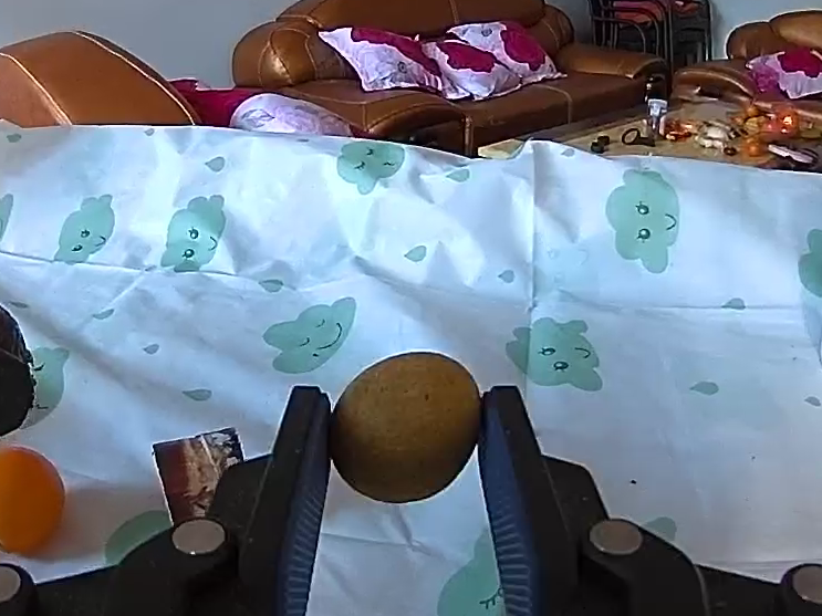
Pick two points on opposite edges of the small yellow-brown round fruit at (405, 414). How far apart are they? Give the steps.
Real size ≈ 2.6 cm
Edges: (405, 354), (405, 501)
Size in the image = 501 − 354 = 147 px
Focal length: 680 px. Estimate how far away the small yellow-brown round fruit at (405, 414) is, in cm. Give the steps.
Distance from the camera = focal length × real size ÷ size in the image = 680 × 2.6 ÷ 147 = 12.0 cm
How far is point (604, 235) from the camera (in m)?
0.38
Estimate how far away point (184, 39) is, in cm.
263.1
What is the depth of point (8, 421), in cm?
12.0
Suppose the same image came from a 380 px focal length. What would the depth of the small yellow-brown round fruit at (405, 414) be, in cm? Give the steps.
Distance from the camera = focal length × real size ÷ size in the image = 380 × 2.6 ÷ 147 = 6.7 cm
